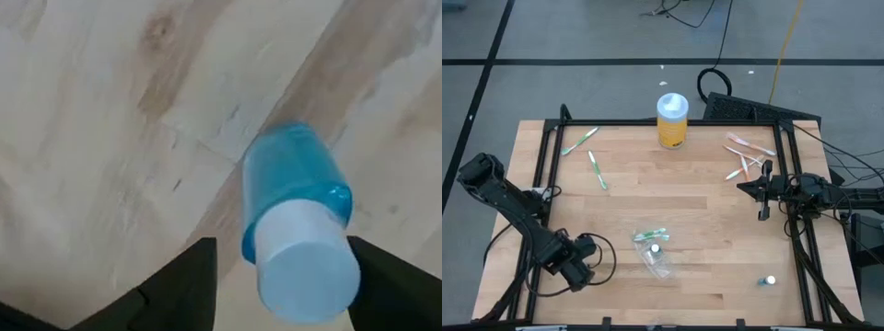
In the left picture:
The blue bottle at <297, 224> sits 1.8 cm from the gripper's fingertips.
